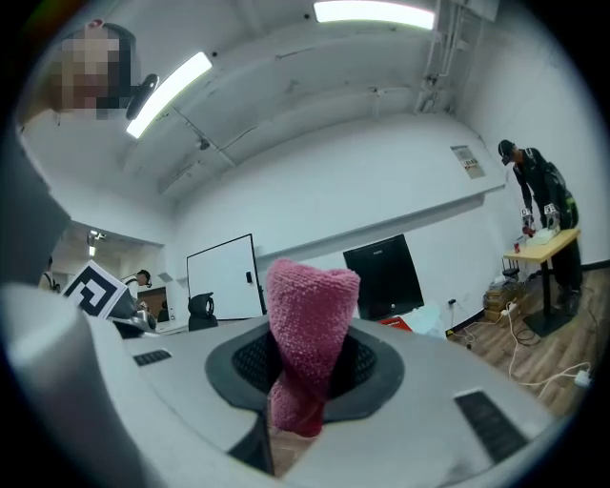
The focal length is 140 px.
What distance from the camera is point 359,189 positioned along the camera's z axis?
1456 mm

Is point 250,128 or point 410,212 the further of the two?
point 250,128

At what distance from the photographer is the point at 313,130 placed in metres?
1.783

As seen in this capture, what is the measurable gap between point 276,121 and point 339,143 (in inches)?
34.15

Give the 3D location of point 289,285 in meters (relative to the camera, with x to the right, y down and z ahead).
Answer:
(-0.008, 0.021, 0.067)

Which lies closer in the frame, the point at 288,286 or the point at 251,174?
the point at 288,286

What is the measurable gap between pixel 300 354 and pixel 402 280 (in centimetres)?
92.5

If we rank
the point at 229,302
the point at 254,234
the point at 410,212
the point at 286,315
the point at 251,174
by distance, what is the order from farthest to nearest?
the point at 251,174 > the point at 254,234 > the point at 229,302 > the point at 410,212 > the point at 286,315

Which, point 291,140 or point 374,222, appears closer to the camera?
point 374,222

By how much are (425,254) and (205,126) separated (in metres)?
3.062

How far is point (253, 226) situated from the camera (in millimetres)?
1705

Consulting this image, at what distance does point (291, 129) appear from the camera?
1.710 meters

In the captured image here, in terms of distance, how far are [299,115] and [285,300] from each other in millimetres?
2233

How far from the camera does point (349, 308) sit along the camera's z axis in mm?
70

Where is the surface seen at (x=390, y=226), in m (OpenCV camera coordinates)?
(0.906, -0.158, 1.423)

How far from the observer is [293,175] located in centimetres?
169.9

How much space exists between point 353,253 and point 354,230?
0.589m

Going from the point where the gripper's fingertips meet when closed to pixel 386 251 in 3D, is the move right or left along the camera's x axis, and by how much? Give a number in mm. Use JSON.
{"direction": "right", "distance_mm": 499}

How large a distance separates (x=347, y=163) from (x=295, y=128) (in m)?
0.927

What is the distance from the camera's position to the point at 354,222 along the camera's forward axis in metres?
1.408

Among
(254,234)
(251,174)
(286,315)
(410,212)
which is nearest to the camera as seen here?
(286,315)

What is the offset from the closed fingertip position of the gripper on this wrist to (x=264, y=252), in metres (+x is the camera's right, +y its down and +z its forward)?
(-0.469, 0.073, 1.490)

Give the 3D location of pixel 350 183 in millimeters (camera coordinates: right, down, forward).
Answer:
(486, -637, 1496)

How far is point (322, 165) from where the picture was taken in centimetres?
162.6

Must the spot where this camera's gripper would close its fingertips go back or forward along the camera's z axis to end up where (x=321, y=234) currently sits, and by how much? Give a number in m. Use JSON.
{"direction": "forward", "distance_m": 1.359}

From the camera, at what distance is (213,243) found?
1838 millimetres

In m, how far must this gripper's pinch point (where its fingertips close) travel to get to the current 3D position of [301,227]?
1.446
